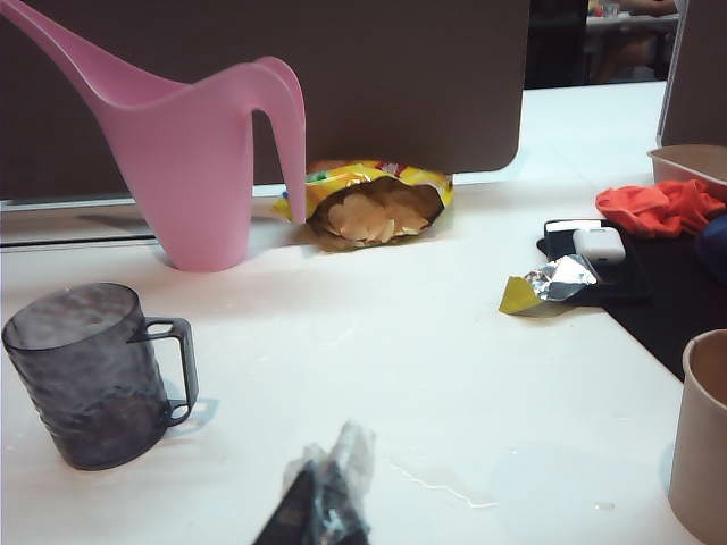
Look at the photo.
Q1. From this vantage point, how far off is pixel (587, 281) in centimetres? Roughly is fine. Tell me briefly.
A1. I'd say 45 cm.

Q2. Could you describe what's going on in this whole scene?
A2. A white table holds a pink watering can, a dark see-through mug and an opened yellow bag of chips. On the right are a crumpled foil wrapper, a small white case on a dark item, a red cloth and a brown cup. Dark panels stand along the back, and the tip of a gripper wrapped in clear plastic shows at the bottom.

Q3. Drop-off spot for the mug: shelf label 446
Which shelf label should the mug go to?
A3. The mug should go to shelf label 446.

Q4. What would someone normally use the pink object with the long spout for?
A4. It is a watering can, normally used for watering plants.

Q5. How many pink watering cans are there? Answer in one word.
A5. One

